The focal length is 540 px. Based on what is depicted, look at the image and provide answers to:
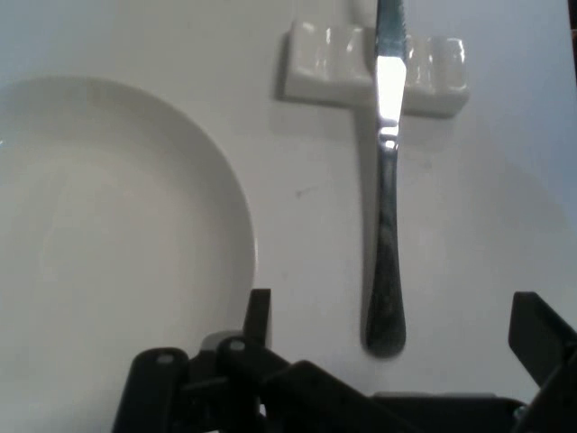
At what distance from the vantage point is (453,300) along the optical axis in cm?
29.5

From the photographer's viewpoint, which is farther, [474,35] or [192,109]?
[474,35]

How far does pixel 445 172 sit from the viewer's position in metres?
0.32

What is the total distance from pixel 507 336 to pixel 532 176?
0.312 ft

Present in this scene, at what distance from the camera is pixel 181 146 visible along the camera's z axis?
0.28 meters

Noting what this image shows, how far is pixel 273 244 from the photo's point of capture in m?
0.29

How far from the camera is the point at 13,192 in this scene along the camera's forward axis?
275 mm

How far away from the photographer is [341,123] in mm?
315

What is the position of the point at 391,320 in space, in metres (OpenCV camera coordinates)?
(0.052, 0.053, 0.277)

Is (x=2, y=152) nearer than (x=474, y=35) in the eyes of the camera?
Yes

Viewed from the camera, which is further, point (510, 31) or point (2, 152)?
point (510, 31)

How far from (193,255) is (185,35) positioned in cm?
13.0

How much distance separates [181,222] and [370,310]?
0.11 meters

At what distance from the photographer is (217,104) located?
1.007 ft

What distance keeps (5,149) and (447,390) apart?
25.5 cm

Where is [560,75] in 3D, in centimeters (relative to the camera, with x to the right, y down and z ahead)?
(16.8, -8.7, 34.2)

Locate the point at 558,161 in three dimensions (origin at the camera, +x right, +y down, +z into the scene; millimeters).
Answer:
(159, -32, 326)

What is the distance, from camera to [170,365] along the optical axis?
118 mm

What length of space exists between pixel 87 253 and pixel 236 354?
0.565ft

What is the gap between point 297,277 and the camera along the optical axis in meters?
0.29

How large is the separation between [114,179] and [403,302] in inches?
6.47

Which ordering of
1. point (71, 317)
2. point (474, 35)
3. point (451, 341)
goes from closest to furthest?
point (71, 317) → point (451, 341) → point (474, 35)

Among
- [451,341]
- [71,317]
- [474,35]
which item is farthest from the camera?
[474,35]
